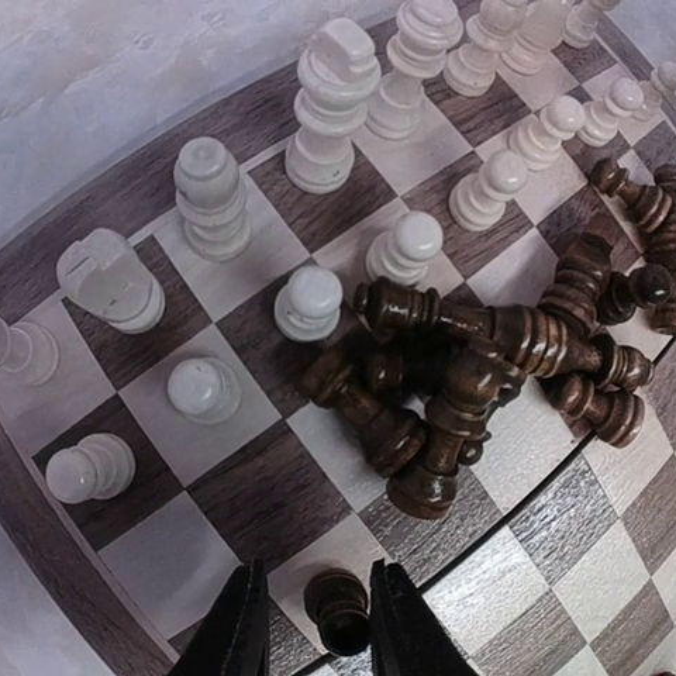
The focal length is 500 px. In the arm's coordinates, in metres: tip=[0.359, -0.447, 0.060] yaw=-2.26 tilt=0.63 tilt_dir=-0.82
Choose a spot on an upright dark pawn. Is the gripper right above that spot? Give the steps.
Upright dark pawn: pixel (338, 613)
Going straight down, the gripper lands at: (308, 556)
Gap right in the image: about 0.004 m
Gap up in the image: about -0.007 m
Image right, in the arm's axes = (cos(yaw), sin(yaw)) = (cos(-2.26), sin(-2.26)) = (-0.636, -0.772)
Image up, in the arm's axes = (-sin(yaw), cos(yaw)) = (0.772, -0.636)
Move = gap right * image right + gap up * image up = 0.004 * (-0.636, -0.772) + (-0.007) * (0.772, -0.636) = (-0.008, 0.001) m
Goal = tip + move = (0.359, -0.447) + (-0.008, 0.001) = (0.351, -0.446) m
Length of the move = sqrt((-0.008)^2 + 0.001^2) = 0.008 m
Lined up (within 0.02 m)? 0.008 < 0.02, so yes
